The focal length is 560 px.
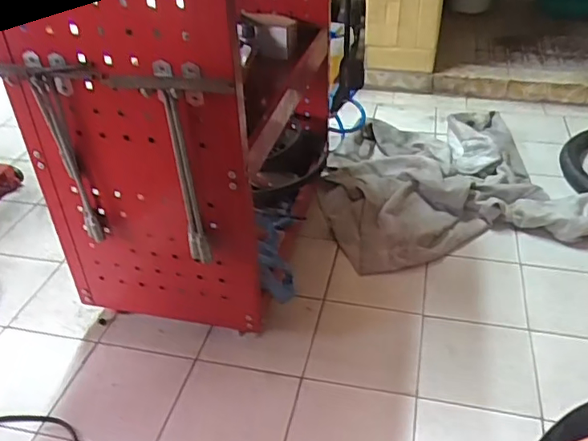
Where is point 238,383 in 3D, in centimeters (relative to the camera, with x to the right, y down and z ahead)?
(-9.9, 29.2, 99.9)

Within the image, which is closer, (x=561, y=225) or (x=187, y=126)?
(x=187, y=126)

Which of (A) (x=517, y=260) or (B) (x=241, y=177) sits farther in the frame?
(A) (x=517, y=260)

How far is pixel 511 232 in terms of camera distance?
1.327 metres

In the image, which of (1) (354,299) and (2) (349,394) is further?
(1) (354,299)

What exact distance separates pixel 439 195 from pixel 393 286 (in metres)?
0.329

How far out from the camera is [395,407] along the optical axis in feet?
3.110

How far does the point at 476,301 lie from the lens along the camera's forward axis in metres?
1.140

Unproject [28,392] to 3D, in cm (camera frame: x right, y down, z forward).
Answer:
(-48.6, 31.5, 102.1)

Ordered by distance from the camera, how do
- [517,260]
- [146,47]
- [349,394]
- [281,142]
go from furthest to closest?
[281,142], [517,260], [349,394], [146,47]

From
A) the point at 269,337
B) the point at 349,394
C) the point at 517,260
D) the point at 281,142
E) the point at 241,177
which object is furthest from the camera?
the point at 281,142

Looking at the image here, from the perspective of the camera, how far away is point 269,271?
99.6cm

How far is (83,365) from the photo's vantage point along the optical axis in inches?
41.51

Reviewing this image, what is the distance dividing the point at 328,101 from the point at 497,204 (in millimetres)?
511

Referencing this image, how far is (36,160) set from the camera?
35.58 inches

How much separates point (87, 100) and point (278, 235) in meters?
0.472

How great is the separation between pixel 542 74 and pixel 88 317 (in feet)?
5.870

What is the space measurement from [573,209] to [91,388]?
1096 millimetres

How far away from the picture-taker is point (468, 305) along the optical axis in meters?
1.133

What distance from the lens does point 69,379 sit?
1.028 meters

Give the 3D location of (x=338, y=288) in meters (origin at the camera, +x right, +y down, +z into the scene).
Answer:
(0.095, 0.144, 1.183)

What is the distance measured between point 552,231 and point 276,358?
721 mm

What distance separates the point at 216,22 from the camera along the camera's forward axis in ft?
2.265
